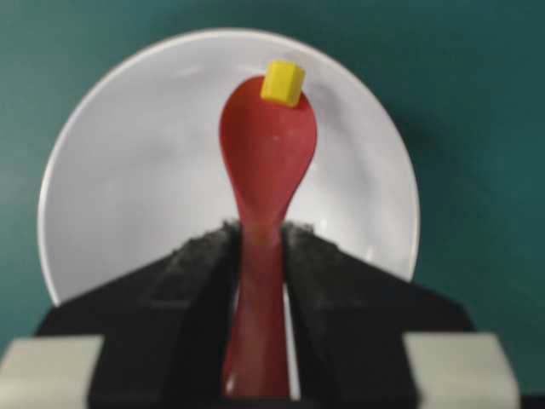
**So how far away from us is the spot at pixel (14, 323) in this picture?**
About 29.8 cm.

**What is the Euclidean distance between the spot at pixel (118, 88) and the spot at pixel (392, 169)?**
About 12.2 cm.

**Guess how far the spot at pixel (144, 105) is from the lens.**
About 25.3 cm.

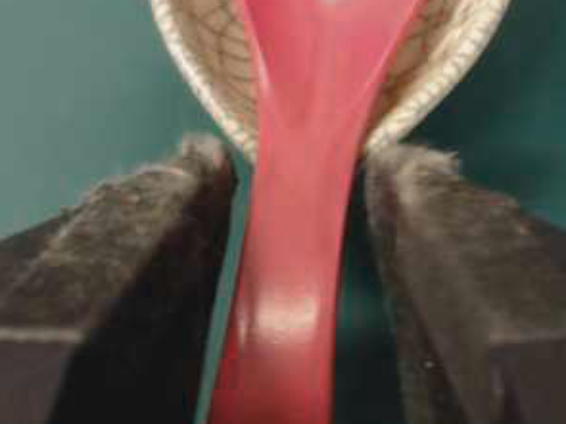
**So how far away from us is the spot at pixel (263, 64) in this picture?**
About 19.3 cm.

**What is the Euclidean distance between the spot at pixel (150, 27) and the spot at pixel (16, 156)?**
About 3.5 cm.

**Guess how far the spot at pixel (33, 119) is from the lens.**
About 21.9 cm.

